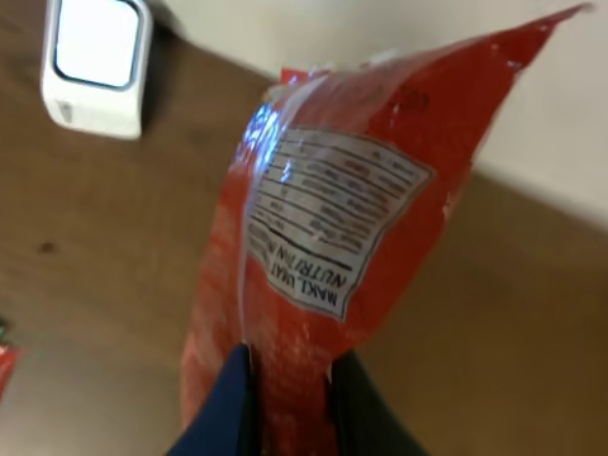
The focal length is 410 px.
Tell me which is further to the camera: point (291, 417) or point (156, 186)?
point (156, 186)

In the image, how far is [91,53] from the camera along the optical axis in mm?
368

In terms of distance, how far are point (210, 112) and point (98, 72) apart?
132 millimetres

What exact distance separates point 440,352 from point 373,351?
0.09m

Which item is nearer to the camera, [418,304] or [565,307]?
[418,304]

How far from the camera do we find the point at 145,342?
0.40 metres

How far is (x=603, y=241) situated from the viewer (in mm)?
624

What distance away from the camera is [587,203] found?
59.9cm

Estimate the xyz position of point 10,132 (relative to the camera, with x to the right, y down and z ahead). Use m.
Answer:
(-0.300, -0.098, 0.402)

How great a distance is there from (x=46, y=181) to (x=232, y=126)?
0.21 metres

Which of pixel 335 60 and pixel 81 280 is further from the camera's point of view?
pixel 335 60

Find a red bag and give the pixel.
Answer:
[340,241]

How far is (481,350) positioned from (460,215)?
0.564 feet

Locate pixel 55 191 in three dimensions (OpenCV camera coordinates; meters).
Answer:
(-0.253, -0.037, 0.404)

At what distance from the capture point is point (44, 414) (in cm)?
36.4

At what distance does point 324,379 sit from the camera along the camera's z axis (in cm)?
6.8

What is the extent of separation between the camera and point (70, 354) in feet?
1.25

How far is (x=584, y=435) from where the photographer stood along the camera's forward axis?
0.54 meters
